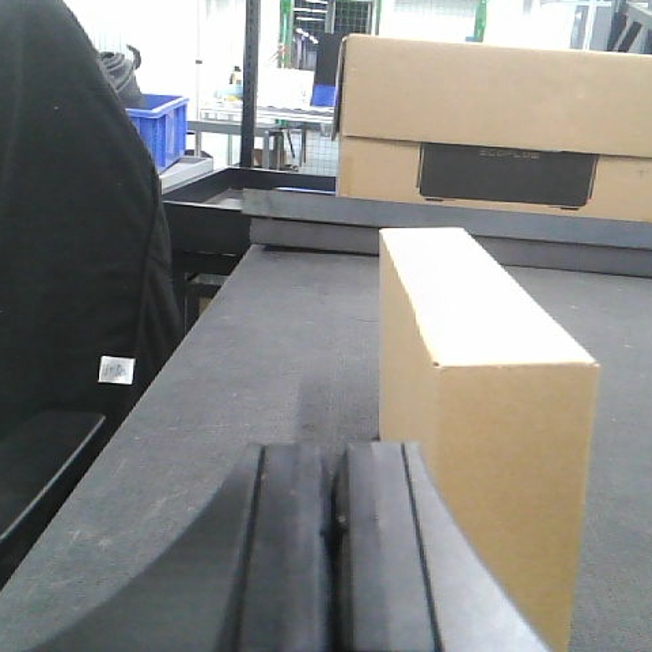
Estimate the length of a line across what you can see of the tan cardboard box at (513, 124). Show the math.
Real size: about 21.0 cm
Edge pixels: (507, 208), (519, 49)
Size in the image = sqrt((519 - 507)^2 + (208 - 49)^2) = 159 px
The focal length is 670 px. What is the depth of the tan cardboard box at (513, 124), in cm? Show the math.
Depth = focal length * real size / size in the image = 670 * 21.0 / 159 = 88.5 cm
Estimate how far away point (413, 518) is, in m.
0.086
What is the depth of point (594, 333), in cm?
70.6
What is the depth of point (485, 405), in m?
0.217
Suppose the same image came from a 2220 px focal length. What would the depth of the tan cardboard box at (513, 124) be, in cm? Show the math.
Depth = focal length * real size / size in the image = 2220 * 21.0 / 159 = 293.2 cm
